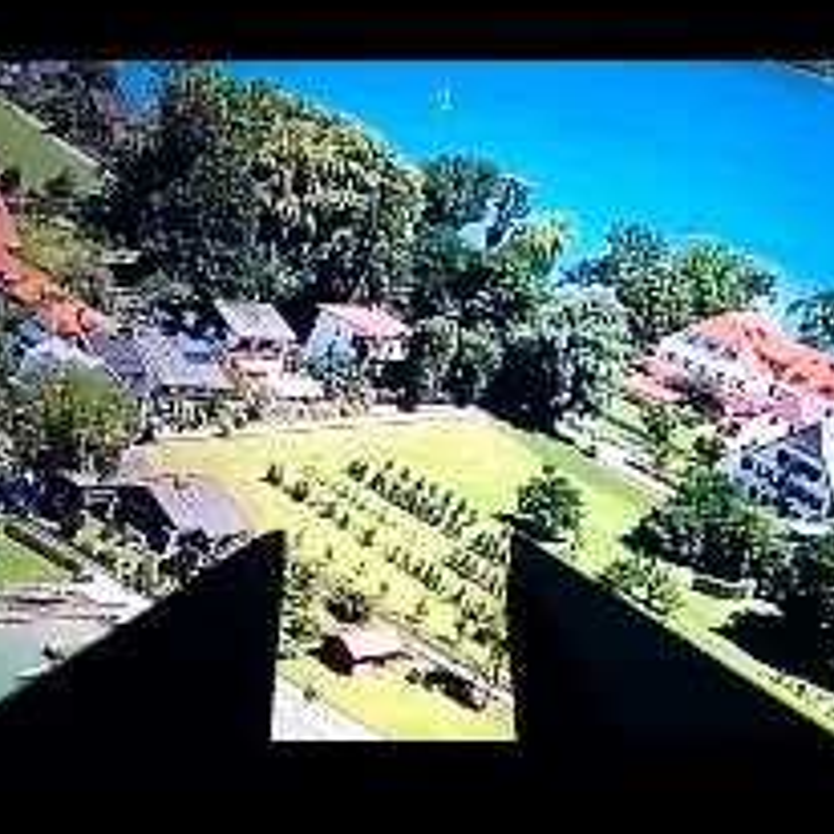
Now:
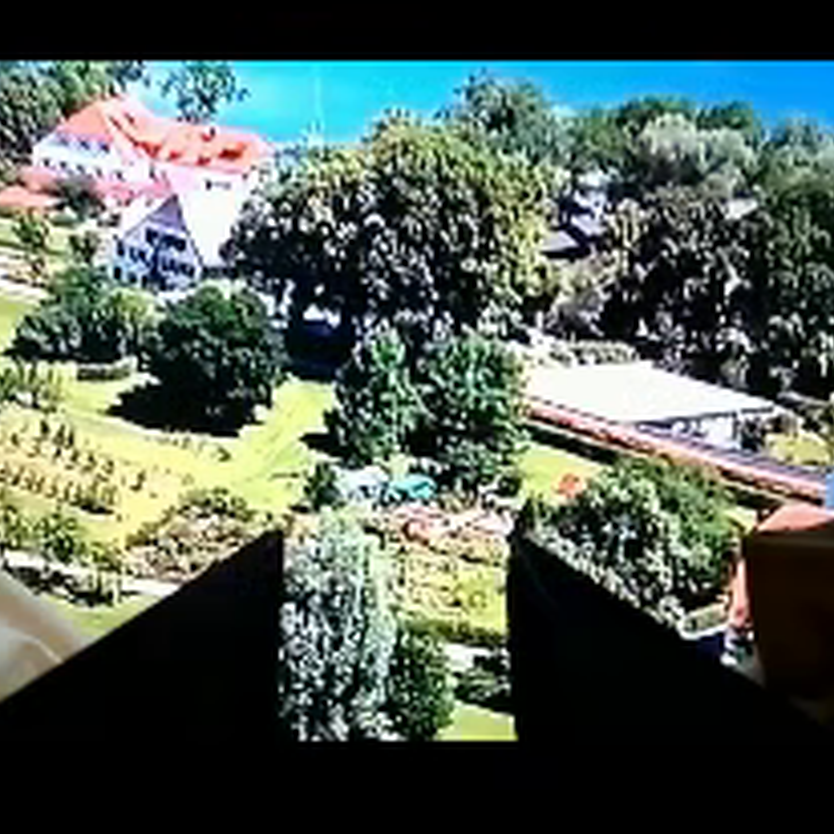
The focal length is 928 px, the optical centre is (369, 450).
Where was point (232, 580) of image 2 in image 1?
on the gripper
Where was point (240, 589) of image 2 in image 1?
on the gripper
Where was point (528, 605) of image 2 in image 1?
on the gripper
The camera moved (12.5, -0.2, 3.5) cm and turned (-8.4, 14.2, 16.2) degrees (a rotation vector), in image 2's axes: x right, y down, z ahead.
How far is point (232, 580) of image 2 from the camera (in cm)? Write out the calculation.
Same point in image 1: it moves with the camera, so can't triangulate
Depth ~ 14.0 cm
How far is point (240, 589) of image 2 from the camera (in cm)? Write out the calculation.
Same point in image 1: it moves with the camera, so can't triangulate
Depth ~ 13.7 cm
